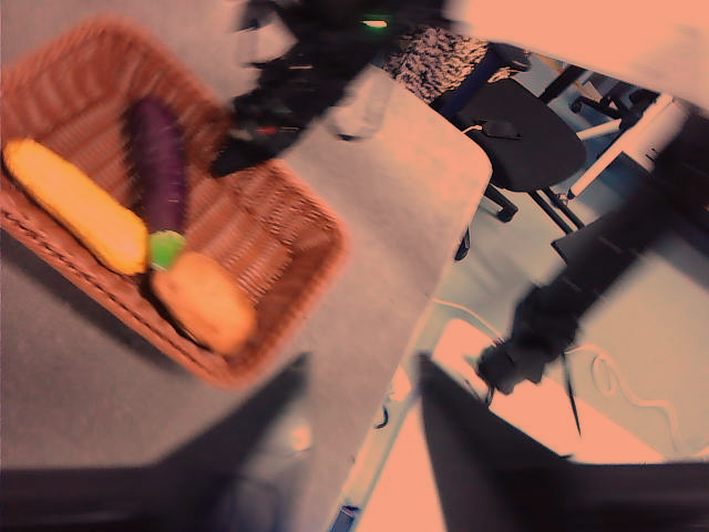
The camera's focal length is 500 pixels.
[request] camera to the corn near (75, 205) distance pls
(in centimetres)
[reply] roughly 43.1 cm
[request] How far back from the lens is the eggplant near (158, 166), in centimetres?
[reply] roughly 47.7 cm
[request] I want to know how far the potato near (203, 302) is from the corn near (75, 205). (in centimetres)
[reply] roughly 13.3 cm
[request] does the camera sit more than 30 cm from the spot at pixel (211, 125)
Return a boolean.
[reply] true
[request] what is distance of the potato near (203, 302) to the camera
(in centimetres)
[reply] roughly 45.5 cm
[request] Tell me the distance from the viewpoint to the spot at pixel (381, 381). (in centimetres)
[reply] roughly 58.1 cm
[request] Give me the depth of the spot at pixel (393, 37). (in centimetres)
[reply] roughly 37.0 cm
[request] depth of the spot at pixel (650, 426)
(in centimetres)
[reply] roughly 158.9 cm
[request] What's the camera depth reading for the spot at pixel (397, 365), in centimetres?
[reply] roughly 60.2 cm
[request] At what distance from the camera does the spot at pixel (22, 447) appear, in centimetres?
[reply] roughly 40.6 cm
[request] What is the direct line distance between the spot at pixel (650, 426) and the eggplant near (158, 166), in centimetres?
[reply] roughly 167.2 cm
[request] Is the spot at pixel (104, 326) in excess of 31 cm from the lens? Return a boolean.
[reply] true
